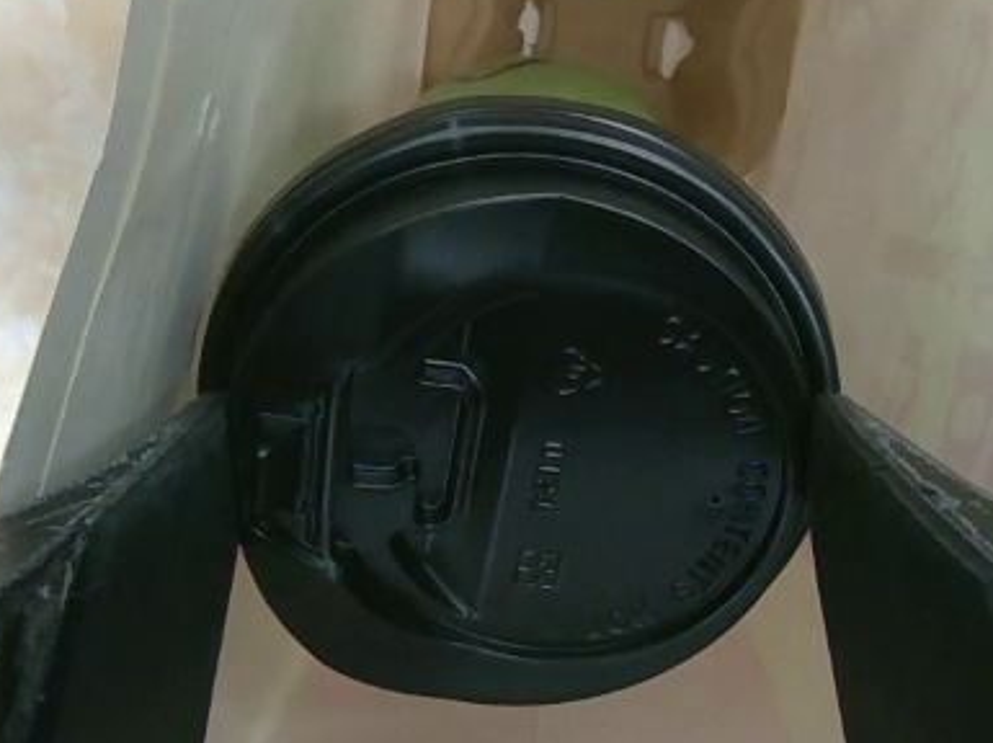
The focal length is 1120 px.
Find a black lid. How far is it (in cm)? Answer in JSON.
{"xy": [517, 354], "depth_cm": 14.0}
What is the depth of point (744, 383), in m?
0.142
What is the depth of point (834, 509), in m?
0.130
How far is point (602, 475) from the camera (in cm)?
14.5
